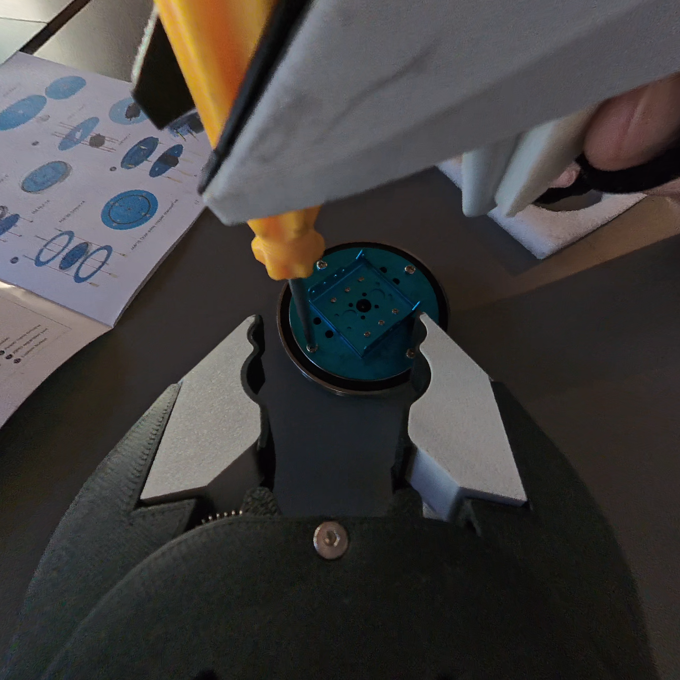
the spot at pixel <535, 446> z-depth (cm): 7.0
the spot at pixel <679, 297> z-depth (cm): 17.7
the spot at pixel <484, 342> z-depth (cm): 16.8
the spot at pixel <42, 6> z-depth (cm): 32.5
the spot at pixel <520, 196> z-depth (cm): 6.3
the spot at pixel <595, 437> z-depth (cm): 14.8
